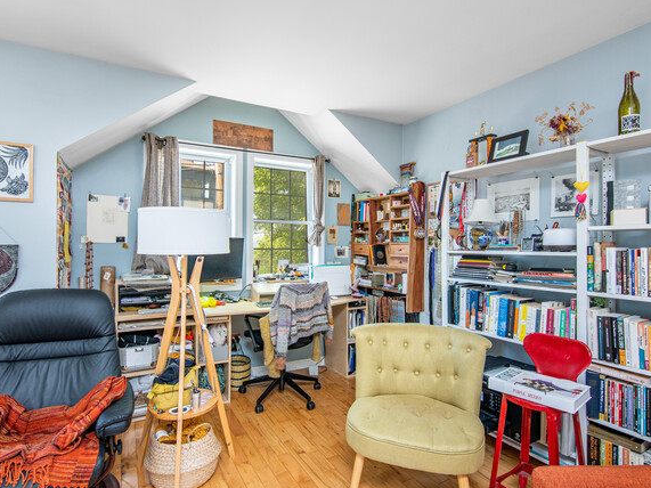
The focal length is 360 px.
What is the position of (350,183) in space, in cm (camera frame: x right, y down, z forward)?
(31, -75, 447)

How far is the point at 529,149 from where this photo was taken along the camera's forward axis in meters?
2.83

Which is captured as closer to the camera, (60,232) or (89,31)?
(89,31)

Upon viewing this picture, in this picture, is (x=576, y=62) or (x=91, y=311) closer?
(x=91, y=311)

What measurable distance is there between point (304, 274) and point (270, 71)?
6.98 ft

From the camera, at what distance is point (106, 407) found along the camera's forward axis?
167cm

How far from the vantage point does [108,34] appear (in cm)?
215

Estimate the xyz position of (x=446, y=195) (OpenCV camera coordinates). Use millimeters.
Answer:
(972, -392, 2951)

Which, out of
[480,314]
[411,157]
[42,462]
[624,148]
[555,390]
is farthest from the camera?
[411,157]

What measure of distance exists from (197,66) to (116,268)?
1.83m

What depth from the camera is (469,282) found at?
286cm

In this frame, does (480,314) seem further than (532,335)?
Yes

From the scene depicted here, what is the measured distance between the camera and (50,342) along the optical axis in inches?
77.7

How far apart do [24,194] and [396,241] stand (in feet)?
10.3

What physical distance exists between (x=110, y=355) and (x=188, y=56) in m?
1.98

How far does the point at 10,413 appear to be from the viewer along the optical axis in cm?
170

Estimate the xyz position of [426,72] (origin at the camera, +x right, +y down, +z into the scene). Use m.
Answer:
(0.76, -1.30, 2.76)

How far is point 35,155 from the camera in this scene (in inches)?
89.5

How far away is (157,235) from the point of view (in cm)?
193

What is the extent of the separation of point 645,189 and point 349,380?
9.05 feet

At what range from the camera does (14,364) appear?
1883 millimetres

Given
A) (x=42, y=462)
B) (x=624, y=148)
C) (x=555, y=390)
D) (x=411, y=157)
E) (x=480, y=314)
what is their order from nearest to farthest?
(x=42, y=462), (x=555, y=390), (x=624, y=148), (x=480, y=314), (x=411, y=157)

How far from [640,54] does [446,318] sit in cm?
208
